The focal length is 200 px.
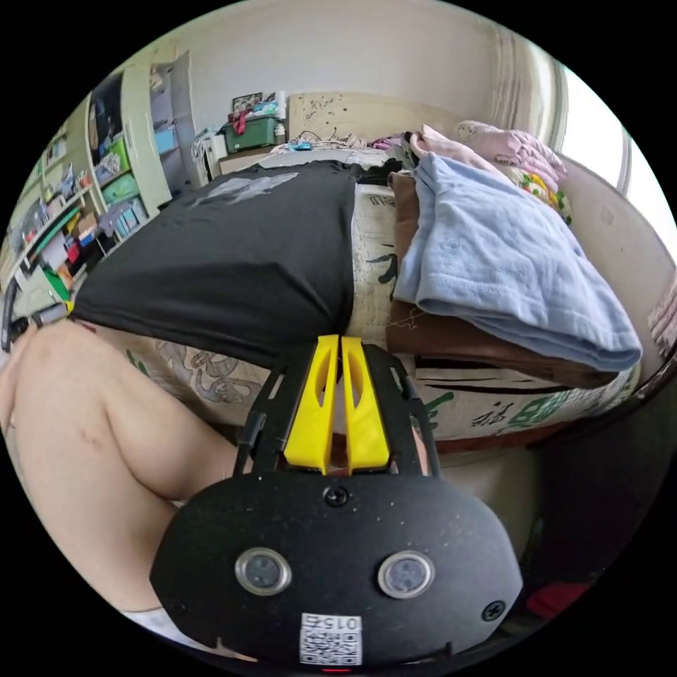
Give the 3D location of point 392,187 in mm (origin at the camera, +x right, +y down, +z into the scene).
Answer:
(121, -324, 332)

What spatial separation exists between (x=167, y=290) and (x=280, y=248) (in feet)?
0.466

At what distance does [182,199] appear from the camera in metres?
0.413

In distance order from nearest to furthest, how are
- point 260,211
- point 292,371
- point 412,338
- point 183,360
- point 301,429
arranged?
1. point 301,429
2. point 292,371
3. point 412,338
4. point 183,360
5. point 260,211

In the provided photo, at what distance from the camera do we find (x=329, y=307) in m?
0.181

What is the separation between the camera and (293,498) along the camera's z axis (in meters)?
0.042

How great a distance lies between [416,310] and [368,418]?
0.123 metres

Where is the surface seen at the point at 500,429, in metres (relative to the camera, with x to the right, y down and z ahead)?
(0.284, 0.151, 0.246)

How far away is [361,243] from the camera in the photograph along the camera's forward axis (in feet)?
0.800

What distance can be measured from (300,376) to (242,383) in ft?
0.532

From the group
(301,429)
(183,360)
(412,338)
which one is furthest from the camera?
(183,360)

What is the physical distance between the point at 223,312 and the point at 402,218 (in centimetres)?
28.9

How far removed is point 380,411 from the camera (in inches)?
2.89

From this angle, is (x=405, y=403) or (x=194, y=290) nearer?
(x=405, y=403)

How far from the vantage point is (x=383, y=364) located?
0.094m

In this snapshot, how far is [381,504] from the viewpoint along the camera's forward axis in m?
0.040

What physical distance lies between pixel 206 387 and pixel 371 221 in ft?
1.166

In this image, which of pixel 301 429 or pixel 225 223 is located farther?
pixel 225 223

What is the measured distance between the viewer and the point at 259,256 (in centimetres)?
18.5

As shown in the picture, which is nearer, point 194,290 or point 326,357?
point 326,357

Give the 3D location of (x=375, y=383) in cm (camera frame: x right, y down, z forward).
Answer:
(1.8, 1.9, 8.4)

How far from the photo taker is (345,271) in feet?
0.636

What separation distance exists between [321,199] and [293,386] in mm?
345
